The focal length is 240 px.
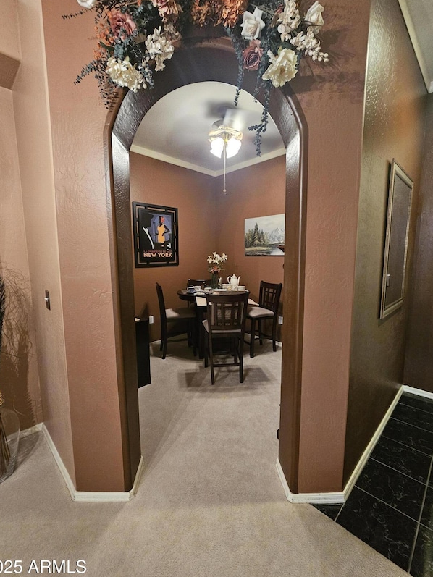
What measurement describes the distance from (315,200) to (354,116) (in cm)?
42

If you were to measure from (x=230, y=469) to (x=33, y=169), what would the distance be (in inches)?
89.2

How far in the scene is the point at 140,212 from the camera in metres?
3.68

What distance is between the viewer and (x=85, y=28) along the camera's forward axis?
3.63 ft

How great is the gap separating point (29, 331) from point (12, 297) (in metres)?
0.29

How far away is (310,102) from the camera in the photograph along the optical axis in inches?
44.5

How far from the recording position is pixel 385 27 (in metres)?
1.31

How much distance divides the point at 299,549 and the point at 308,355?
2.91ft

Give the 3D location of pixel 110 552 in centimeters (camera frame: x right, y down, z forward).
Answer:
(-49, 122, 113)

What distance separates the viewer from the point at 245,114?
266cm

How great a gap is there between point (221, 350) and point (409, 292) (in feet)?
7.44

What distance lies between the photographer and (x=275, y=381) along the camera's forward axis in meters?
2.73

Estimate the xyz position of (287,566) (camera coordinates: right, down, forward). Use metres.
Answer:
(0.31, 1.23, 1.09)

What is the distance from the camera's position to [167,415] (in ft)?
7.04

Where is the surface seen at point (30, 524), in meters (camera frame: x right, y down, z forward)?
(-0.97, 1.22, 1.26)

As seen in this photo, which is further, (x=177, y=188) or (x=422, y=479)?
(x=177, y=188)

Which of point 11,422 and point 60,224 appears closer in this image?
point 60,224

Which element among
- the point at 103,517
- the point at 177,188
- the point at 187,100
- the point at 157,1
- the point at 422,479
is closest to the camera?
the point at 157,1

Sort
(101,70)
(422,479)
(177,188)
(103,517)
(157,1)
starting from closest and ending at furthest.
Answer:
1. (157,1)
2. (101,70)
3. (103,517)
4. (422,479)
5. (177,188)

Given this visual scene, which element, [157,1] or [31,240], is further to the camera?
[31,240]

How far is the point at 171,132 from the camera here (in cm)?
310

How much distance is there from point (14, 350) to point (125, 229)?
4.54 ft

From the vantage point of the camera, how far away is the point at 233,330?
2.67 metres
